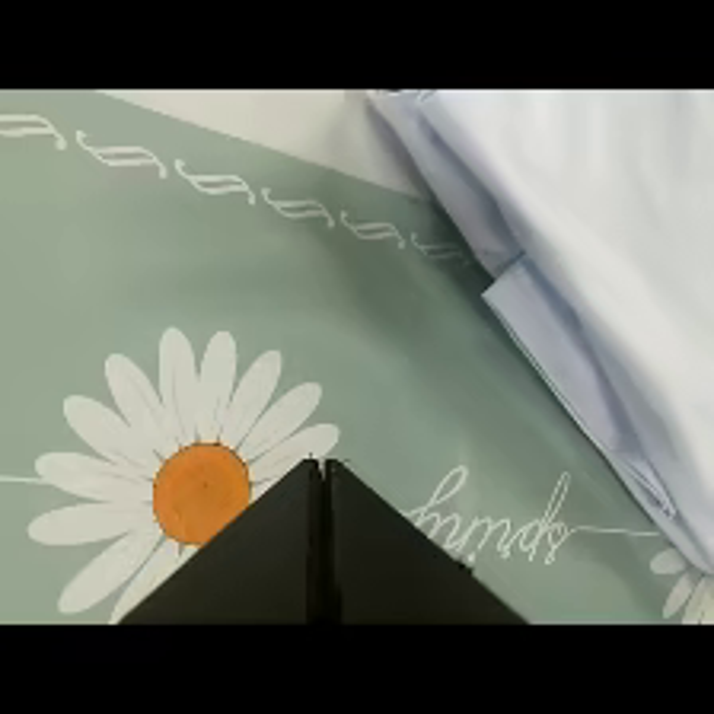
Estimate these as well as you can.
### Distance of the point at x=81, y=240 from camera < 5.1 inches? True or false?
false

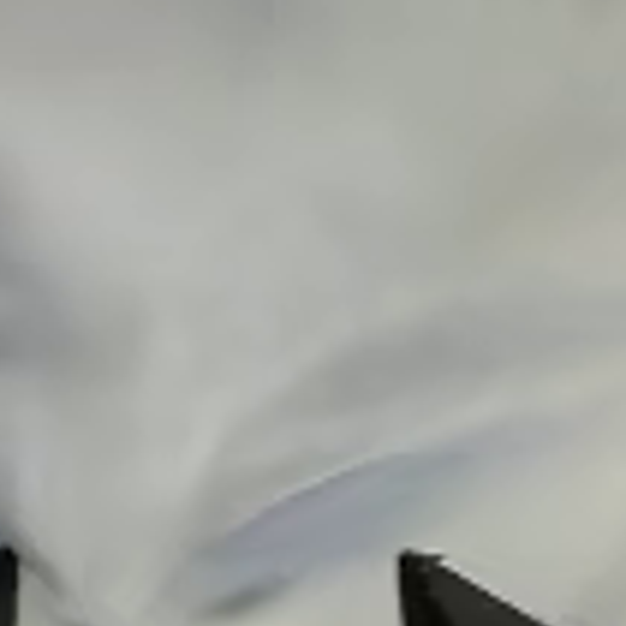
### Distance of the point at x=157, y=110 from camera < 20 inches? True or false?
true

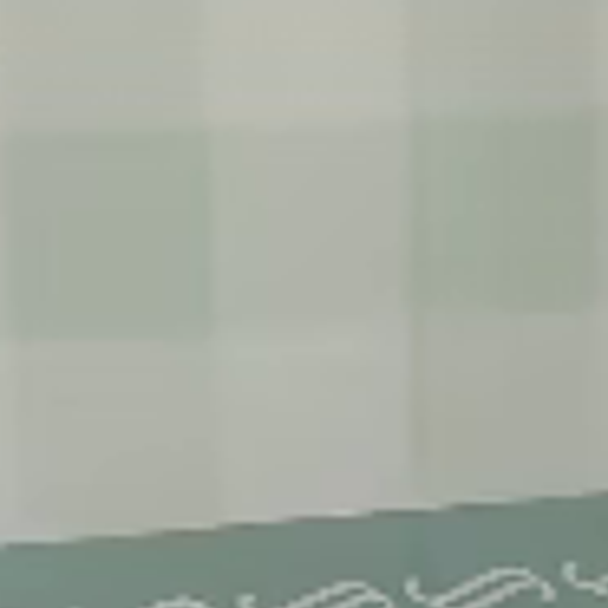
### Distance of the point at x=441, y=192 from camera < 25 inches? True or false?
true

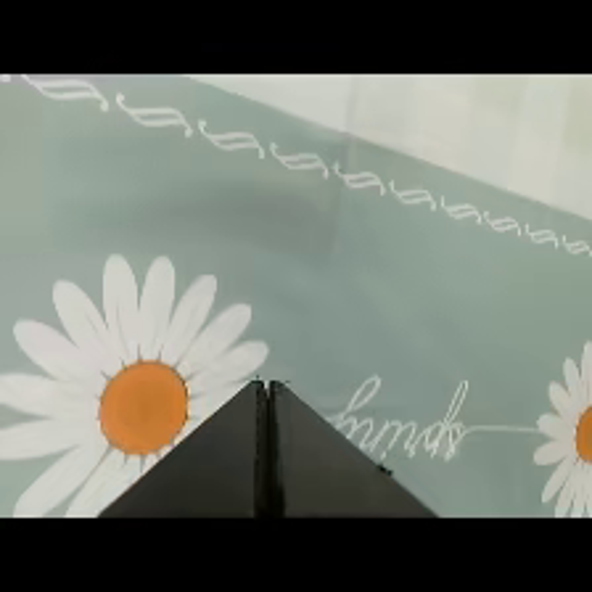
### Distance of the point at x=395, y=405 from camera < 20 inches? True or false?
true

